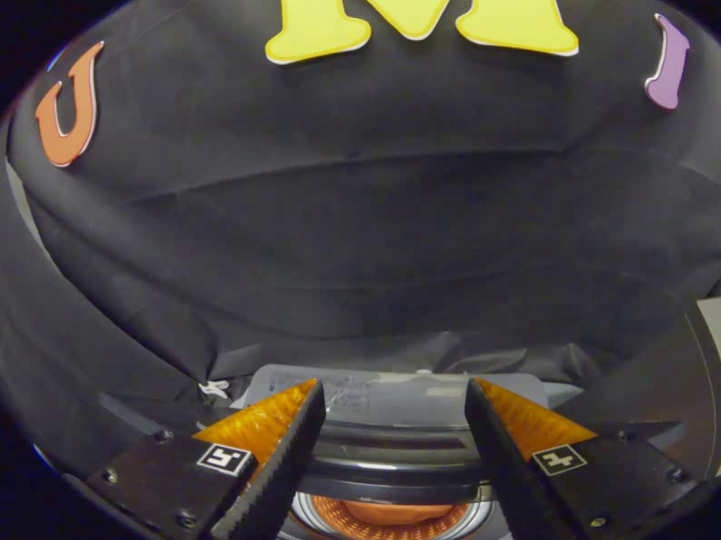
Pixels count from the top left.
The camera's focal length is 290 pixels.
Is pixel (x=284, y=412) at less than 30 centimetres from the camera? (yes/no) yes
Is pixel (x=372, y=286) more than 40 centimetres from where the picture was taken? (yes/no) yes
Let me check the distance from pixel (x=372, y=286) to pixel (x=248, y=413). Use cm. The real-world distance between pixel (x=372, y=286) and pixel (x=248, y=413) is approximately 53.9 centimetres.
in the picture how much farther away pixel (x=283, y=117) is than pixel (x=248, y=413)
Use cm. The additional distance from the camera to pixel (x=283, y=117), beyond pixel (x=248, y=413), is 21.3 centimetres.
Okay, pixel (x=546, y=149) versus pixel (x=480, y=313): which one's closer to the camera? Measured from the camera, the closer of pixel (x=546, y=149) and pixel (x=480, y=313) is pixel (x=546, y=149).
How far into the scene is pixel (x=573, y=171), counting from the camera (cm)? The range from the camera to pixel (x=573, y=171) is 35.5 centimetres.
